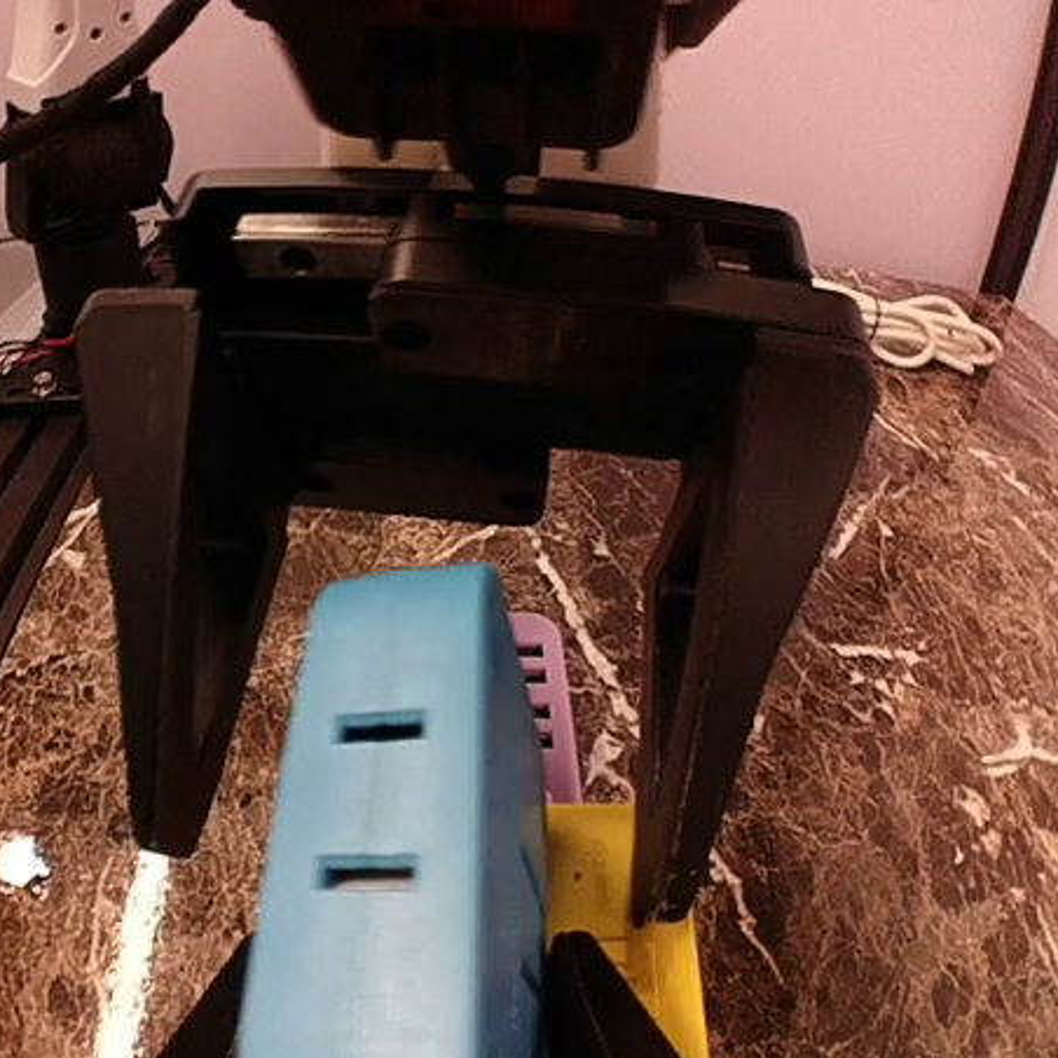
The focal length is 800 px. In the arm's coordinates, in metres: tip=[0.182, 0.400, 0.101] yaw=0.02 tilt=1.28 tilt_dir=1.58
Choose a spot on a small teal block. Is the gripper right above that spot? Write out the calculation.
Small teal block: at (389, 1000)
Spot straight below the gripper: (420, 971)
Gap right in the image ≈ -0.003 m
Gap up in the image ≈ -0.016 m
Image right, in the arm's axes = (cos(yaw), sin(yaw)) = (cos(0.02), sin(0.02)) = (1.000, 0.020)
Image up, in the arm's axes = (-sin(yaw), cos(yaw)) = (-0.020, 1.000)
Move = gap right · image right + gap up · image up = -0.003 · (1.000, 0.020) + (-0.016) · (-0.020, 1.000) = (-0.003, -0.016) m
New position = tip + move = (0.182, 0.400) + (-0.003, -0.016) = (0.179, 0.384) m
Distance to move = √((-0.003)² + (-0.016)²) = 0.016 m
Lined up (within 0.02 m)? 0.016 < 0.02, so yes
